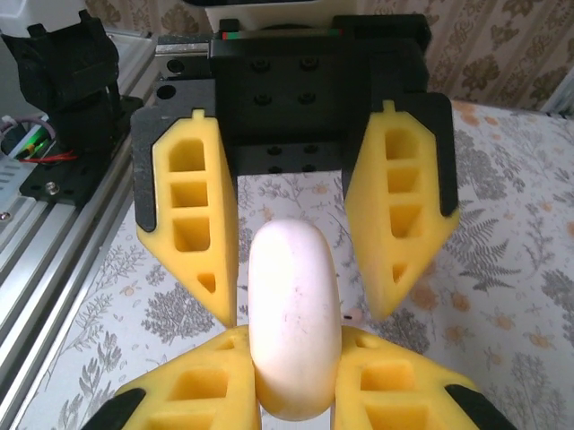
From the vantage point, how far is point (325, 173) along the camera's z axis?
455 mm

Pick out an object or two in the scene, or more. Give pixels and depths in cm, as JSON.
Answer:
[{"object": "earbud", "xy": [294, 322], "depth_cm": 6.9}]

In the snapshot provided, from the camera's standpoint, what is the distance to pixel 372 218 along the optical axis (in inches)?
4.35

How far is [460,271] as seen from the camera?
1.244ft

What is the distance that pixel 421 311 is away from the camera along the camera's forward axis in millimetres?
344

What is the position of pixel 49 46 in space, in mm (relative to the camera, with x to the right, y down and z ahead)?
(-211, -149, 305)

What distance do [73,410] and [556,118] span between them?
798 millimetres

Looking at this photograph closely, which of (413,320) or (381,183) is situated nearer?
(381,183)

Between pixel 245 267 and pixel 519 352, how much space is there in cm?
27.5

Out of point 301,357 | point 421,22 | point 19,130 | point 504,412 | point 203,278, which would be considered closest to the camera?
point 301,357

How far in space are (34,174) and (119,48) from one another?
315 millimetres

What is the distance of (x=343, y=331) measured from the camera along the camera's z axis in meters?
0.086

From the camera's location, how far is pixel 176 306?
1.045ft

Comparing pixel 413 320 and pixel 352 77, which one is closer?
pixel 352 77

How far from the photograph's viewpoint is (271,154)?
0.492ft

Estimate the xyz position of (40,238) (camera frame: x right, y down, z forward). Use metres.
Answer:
(-0.250, 0.024, 0.348)

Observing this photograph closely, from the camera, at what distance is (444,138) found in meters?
0.109

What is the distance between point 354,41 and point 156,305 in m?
0.283
